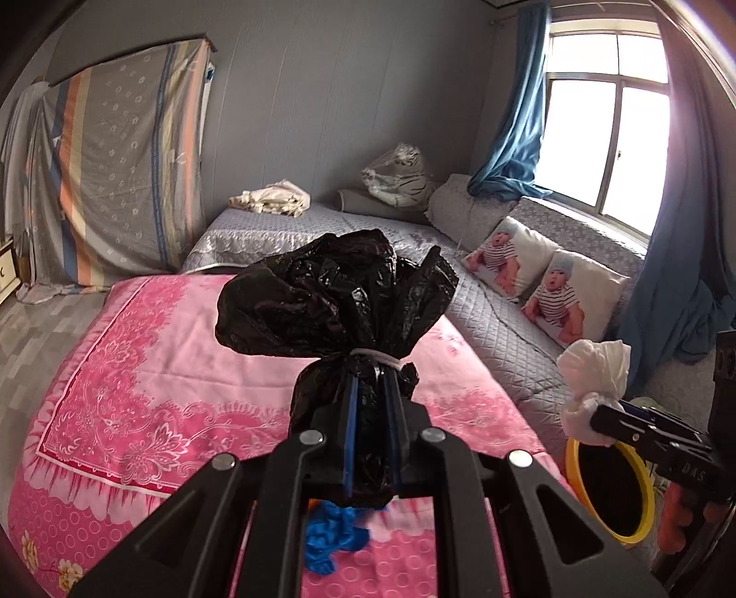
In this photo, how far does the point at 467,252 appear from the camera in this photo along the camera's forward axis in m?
1.585

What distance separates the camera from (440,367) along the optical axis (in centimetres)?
42.4

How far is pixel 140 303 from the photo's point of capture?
1.372 ft

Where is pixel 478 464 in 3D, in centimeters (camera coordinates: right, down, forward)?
(3.1, 4.3, 6.8)

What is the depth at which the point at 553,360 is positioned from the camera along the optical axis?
2.488ft

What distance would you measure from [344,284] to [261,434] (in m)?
0.232

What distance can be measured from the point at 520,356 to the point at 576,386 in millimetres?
651

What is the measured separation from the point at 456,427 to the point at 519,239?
1154 millimetres

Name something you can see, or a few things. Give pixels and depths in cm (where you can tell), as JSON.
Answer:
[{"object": "bed", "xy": [152, 368], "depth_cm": 30.5}, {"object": "tied bag", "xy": [338, 301], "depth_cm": 13.6}, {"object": "window", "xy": [603, 124]}]

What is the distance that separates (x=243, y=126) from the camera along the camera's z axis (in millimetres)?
1603

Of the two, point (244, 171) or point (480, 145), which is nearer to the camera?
point (244, 171)

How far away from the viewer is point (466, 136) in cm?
208.6

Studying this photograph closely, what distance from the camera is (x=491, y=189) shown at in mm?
1554

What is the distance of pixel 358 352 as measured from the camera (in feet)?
0.423

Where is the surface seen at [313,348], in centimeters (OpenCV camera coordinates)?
(-2.6, 1.7, 13.4)

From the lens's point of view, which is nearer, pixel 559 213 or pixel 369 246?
pixel 369 246

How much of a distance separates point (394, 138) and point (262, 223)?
1375 millimetres

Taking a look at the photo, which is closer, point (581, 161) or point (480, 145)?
point (581, 161)
